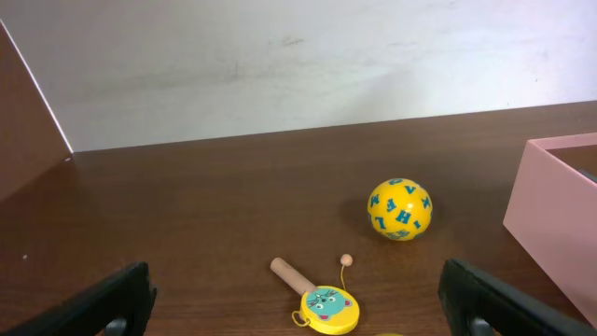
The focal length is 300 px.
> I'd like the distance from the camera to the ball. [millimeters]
298
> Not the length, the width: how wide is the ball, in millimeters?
64
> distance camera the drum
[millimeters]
250
